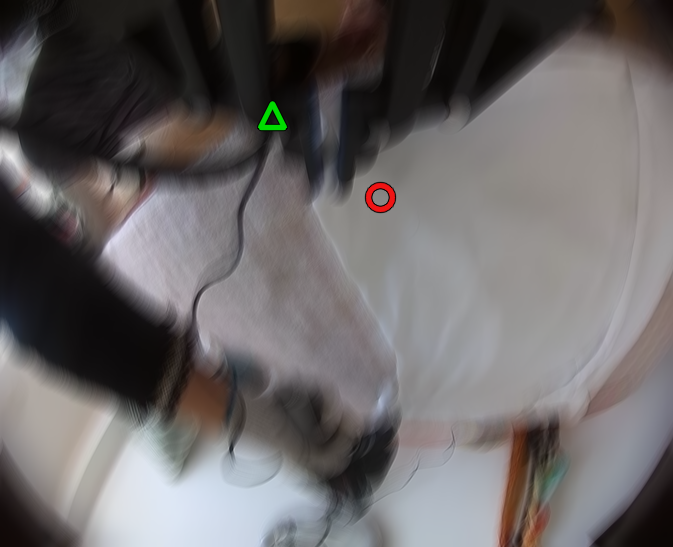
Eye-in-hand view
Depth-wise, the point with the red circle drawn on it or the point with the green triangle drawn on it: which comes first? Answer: point with the green triangle drawn on it
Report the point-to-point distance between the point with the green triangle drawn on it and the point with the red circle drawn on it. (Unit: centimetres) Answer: 9.7
